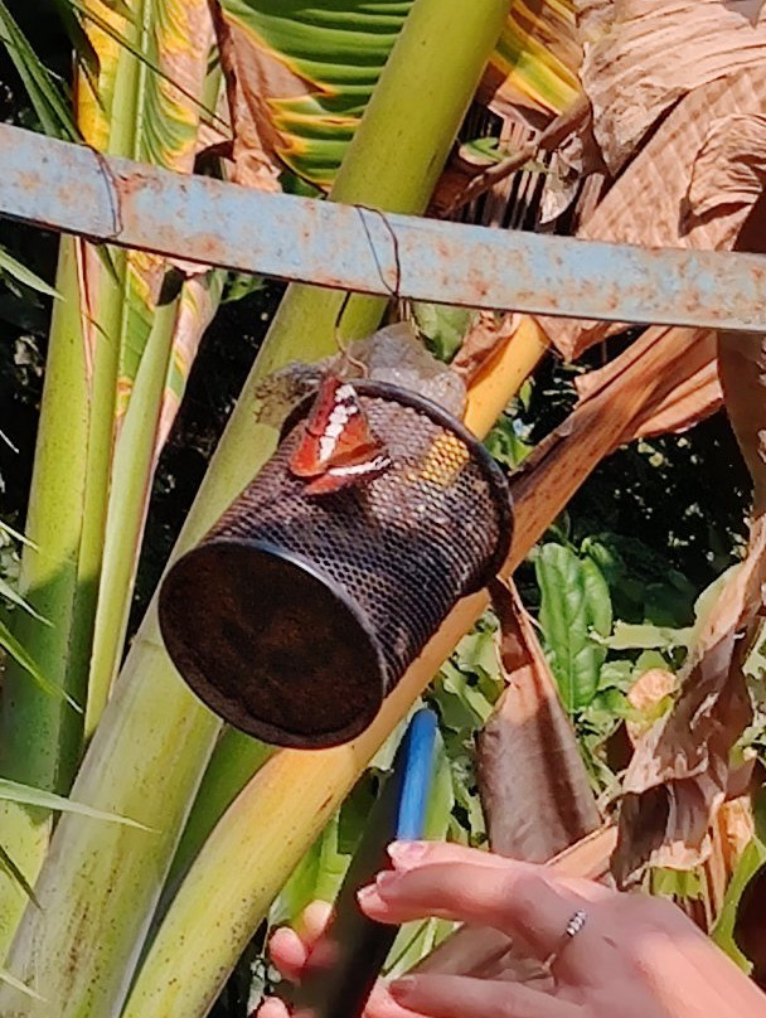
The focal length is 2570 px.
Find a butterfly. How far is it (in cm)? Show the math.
Location: (338, 442)
Edge pixels: (337, 377), (338, 490)
Size in pixels = sqrt((338 - 337)^2 + (490 - 377)^2) = 113 px
Real size ≈ 3.4 cm
Depth = focal length * real size / size in pixels = 2570 * 3.4 / 113 = 77.3 cm
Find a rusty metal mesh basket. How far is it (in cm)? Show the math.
Location: (337, 576)
Edge pixels: (203, 699), (478, 442)
Size in pixels = sqrt((478 - 203)^2 + (699 - 442)^2) = 376 px
Real size ≈ 11.6 cm
Depth = focal length * real size / size in pixels = 2570 * 11.6 / 376 = 79.3 cm
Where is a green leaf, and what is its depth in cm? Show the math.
Location: (573, 620)
Edge pixels: (565, 547), (582, 707)
Size in pixels = sqrt((582 - 565)^2 + (707 - 547)^2) = 161 px
Real size ≈ 9.9 cm
Depth = focal length * real size / size in pixels = 2570 * 9.9 / 161 = 158.0 cm
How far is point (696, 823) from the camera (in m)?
1.01
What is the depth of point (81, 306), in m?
1.17
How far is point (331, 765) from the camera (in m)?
1.07
